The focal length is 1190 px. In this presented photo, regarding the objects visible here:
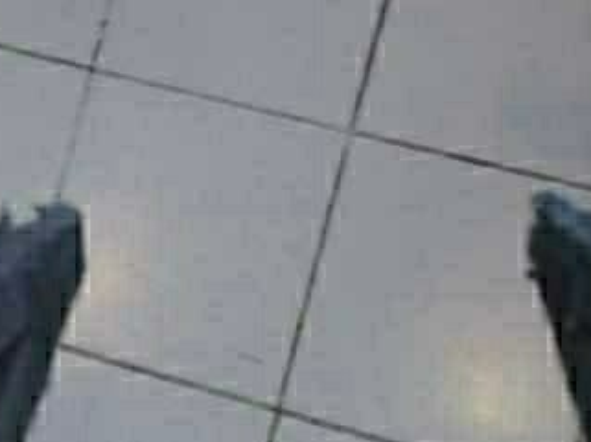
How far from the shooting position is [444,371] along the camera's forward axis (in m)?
1.138

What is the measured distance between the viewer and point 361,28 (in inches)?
45.55

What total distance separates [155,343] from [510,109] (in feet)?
1.387

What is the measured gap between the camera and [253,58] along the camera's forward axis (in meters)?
1.182

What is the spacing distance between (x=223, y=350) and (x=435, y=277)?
0.734 feet

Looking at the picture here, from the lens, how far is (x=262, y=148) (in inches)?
46.46

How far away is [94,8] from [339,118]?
28.3 cm

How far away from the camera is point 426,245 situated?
1142 mm

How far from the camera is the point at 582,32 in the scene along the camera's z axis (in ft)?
3.642

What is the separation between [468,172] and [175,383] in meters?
0.359

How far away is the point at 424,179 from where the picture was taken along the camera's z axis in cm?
114.3

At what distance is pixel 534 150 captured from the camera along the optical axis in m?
1.118

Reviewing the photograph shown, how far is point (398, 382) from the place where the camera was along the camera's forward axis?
1148mm

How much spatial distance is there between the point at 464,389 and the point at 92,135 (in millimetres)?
453

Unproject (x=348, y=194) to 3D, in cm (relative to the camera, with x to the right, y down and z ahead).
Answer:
(5.3, -2.6, 116.0)

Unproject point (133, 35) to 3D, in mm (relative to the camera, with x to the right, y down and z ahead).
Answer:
(-165, -189, 1212)

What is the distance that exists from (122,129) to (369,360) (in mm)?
341

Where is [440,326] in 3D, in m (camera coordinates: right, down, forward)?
(0.140, 0.101, 1.139)
